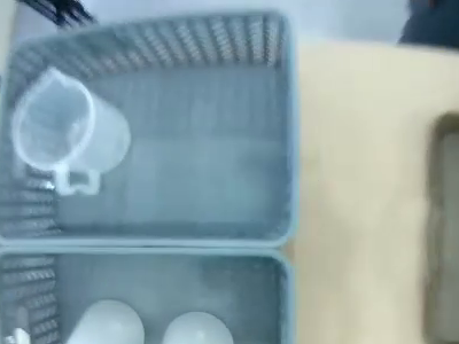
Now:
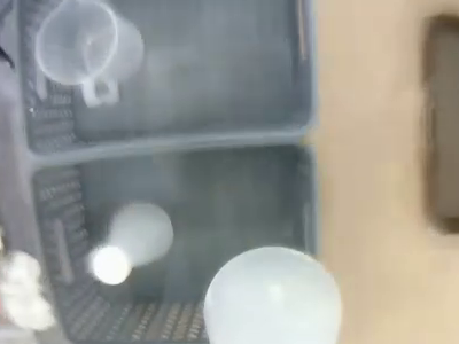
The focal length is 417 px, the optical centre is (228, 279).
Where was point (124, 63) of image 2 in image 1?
[103, 151]
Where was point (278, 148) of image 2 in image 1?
[261, 257]
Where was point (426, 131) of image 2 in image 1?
[426, 244]
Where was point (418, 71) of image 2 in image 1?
[421, 177]
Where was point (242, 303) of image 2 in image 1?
out of view
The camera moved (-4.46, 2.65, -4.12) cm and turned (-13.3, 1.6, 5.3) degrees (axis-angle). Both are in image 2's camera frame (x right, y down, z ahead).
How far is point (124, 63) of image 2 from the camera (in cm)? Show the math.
In image 1: (103, 151)
Lens distortion: too large to triangulate
Depth ≈ 41.8 cm
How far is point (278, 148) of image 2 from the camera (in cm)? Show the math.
In image 1: (261, 257)
Lens distortion: too large to triangulate
Depth ≈ 49.6 cm
